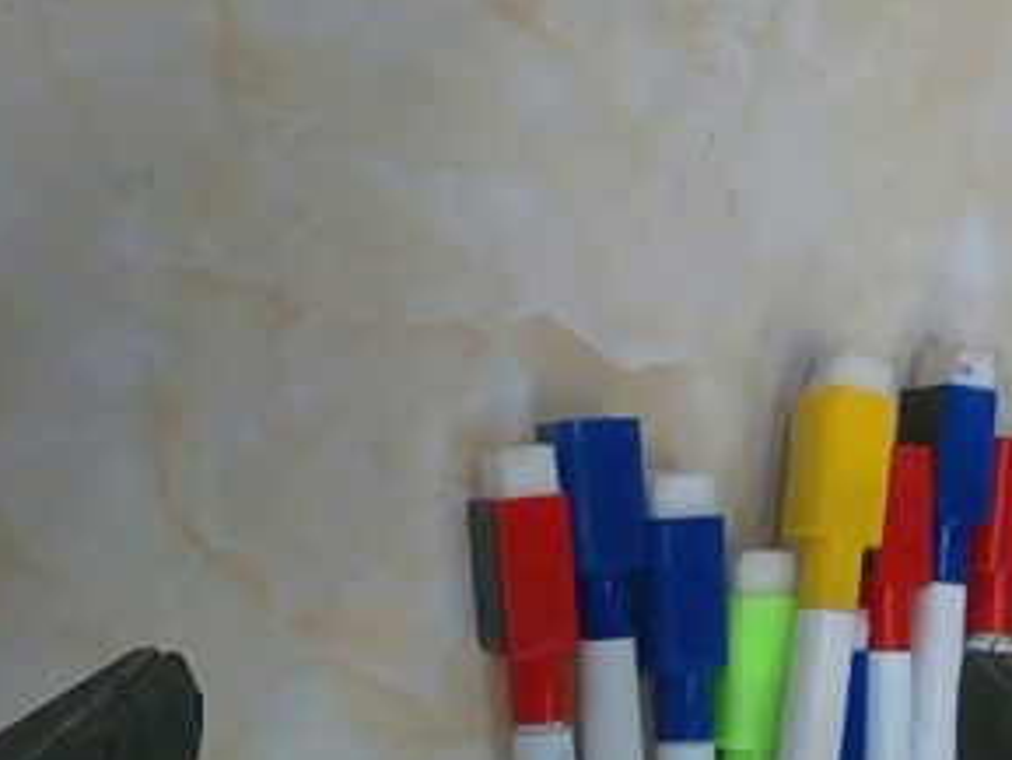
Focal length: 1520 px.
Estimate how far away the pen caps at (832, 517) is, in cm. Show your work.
True span ~ 3.4 cm
Endpoints: (822, 605), (849, 383)
Span in pixels = sqrt((849 - 822)**2 + (605 - 383)**2) = 224 px
Depth = focal length * true span / span in pixels = 1520 * 3.4 / 224 = 23.1 cm
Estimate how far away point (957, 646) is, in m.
0.251
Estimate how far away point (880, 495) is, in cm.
23.4
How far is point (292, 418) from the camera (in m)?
0.216
